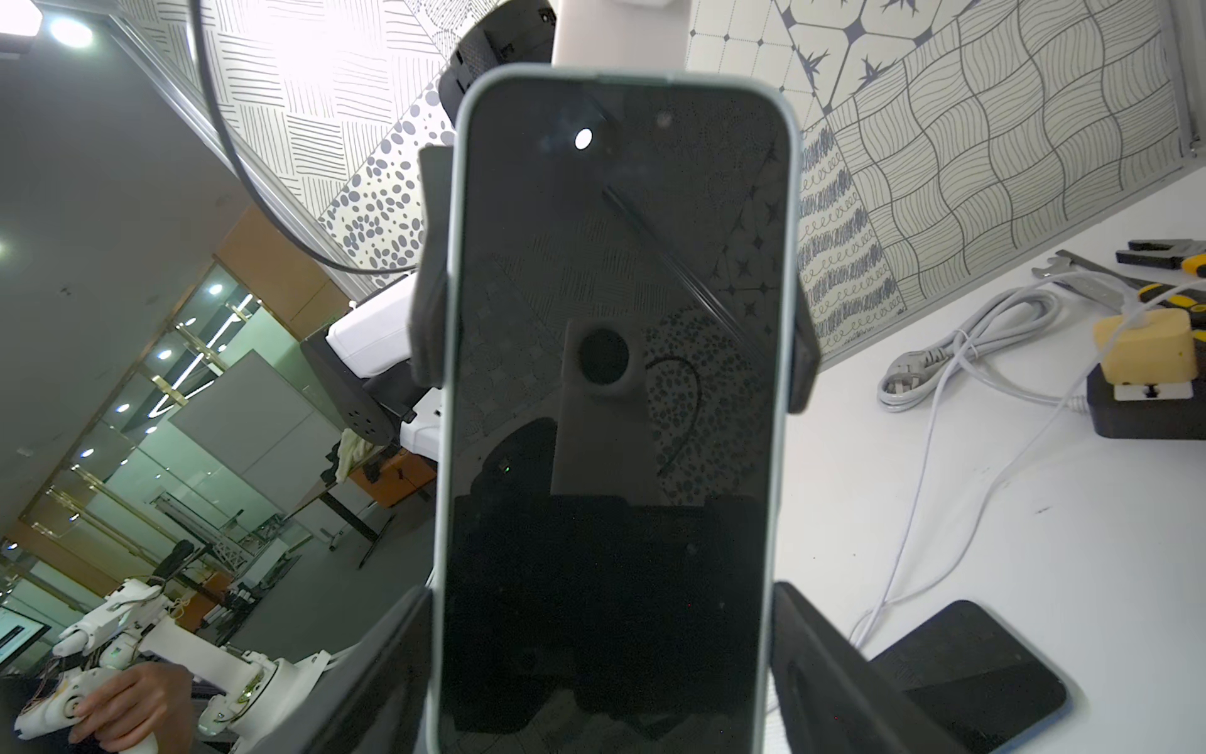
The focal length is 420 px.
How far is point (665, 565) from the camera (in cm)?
8.3
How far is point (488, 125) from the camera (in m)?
0.08
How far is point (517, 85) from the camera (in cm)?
8.3
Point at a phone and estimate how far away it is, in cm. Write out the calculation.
Pixel: (625, 184)
Edges: (445, 406), (782, 423)
Span in pixels = √((782 - 445)² + (423 - 406)²) = 337 px
True span ≈ 6.7 cm
Distance = focal length × true span / span in pixels = 420 × 6.7 / 337 = 8.4 cm
